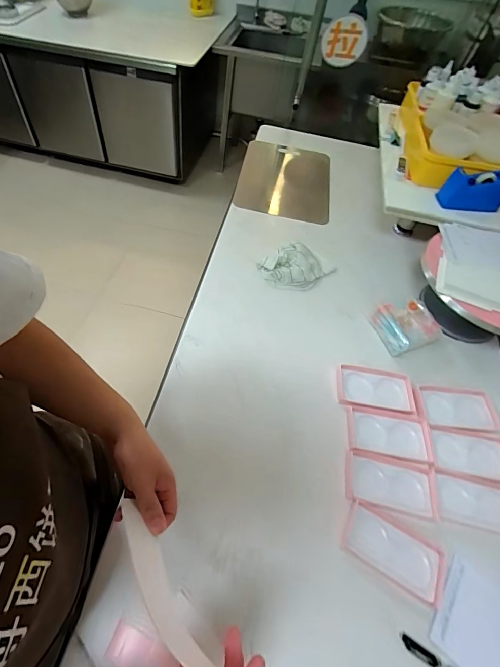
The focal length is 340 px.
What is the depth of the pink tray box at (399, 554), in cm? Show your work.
Opposite edges: (344, 525), (440, 582)
Real size ≈ 17.7 cm
Size in pixels = sqrt((440 - 344)^2 + (582 - 525)^2) = 112 px
Depth = focal length * real size / size in pixels = 340 * 17.7 / 112 = 53.7 cm
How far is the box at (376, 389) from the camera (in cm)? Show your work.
Opposite edges: (337, 383), (413, 394)
Real size ≈ 15.8 cm
Size in pixels = sqrt((413 - 337)^2 + (394 - 383)^2) = 77 px
Depth = focal length * real size / size in pixels = 340 * 15.8 / 77 = 69.8 cm
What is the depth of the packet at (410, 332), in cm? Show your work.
Opposite edges: (379, 339), (432, 316)
Real size ≈ 13.2 cm
Size in pixels = sqrt((432 - 379)^2 + (339 - 316)^2) = 58 px
Depth = focal length * real size / size in pixels = 340 * 13.2 / 58 = 77.4 cm
